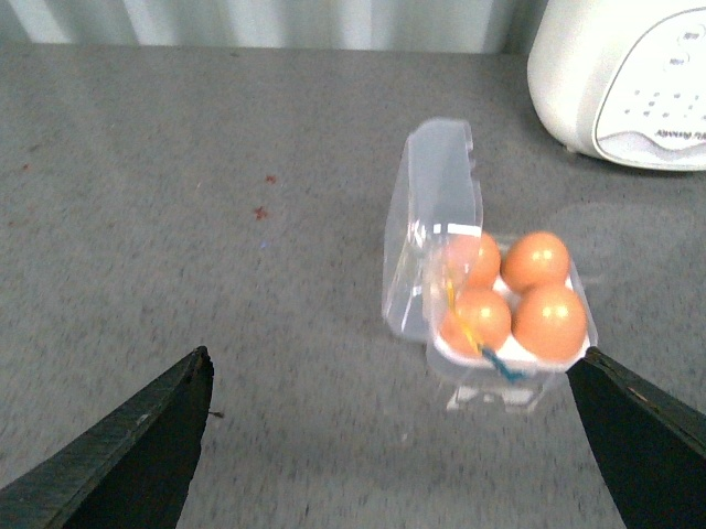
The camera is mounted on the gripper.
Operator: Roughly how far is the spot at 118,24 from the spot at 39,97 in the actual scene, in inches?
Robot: I get 6.3in.
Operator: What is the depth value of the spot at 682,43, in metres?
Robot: Maybe 0.324m.
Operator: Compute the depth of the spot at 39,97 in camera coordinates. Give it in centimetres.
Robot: I'd estimate 52.4cm.
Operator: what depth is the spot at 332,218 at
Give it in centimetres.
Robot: About 38.3cm from the camera.
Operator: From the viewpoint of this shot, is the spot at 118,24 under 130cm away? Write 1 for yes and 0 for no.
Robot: 1
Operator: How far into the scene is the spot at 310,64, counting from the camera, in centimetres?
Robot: The camera is 58.9cm from the spot at 310,64.
